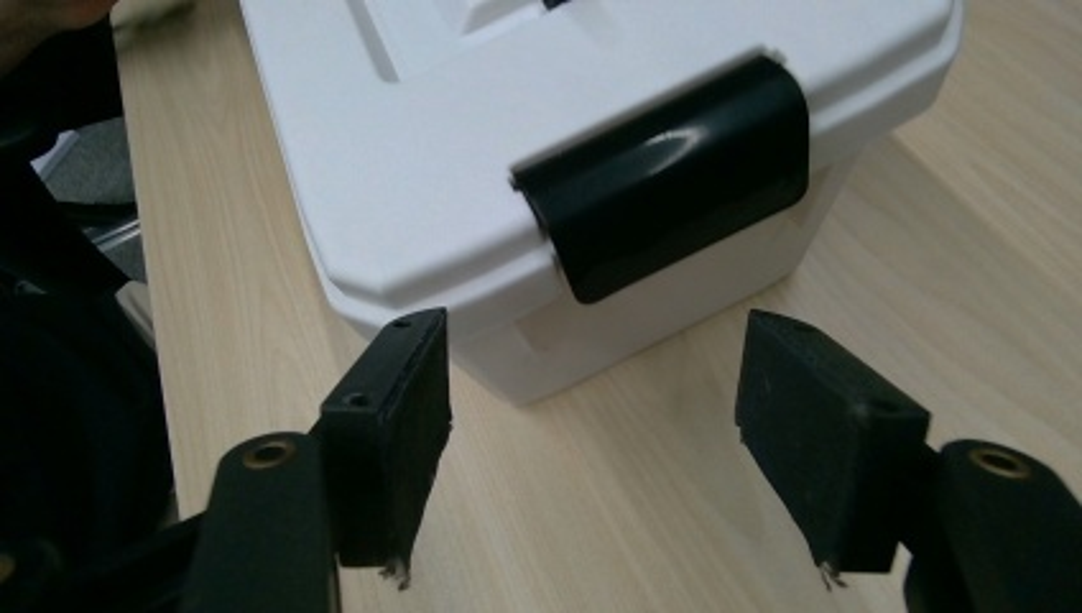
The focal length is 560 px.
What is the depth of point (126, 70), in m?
0.433
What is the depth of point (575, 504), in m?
0.238
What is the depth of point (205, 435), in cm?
28.5
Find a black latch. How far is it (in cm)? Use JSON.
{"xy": [664, 174], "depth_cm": 12.8}
